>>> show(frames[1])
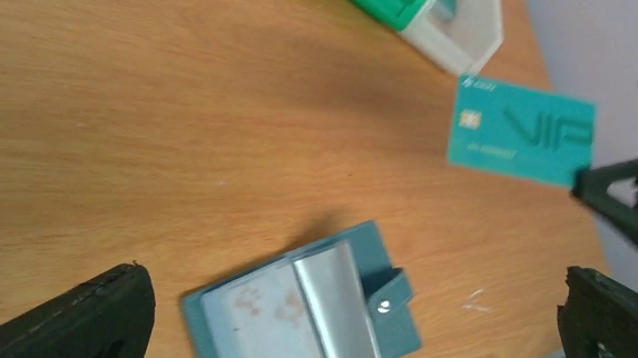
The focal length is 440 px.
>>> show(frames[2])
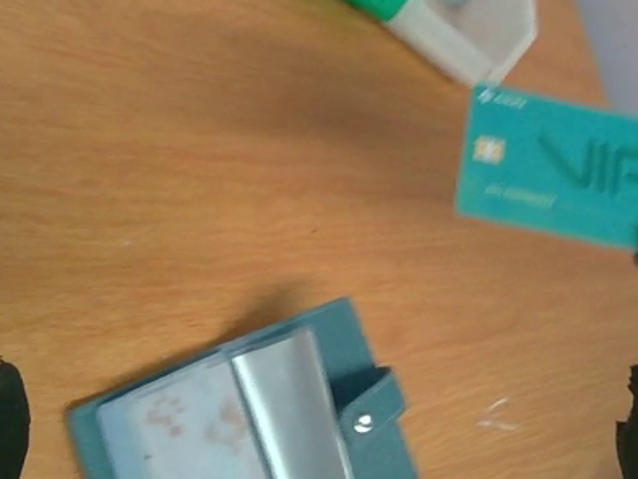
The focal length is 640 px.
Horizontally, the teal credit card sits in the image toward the right.
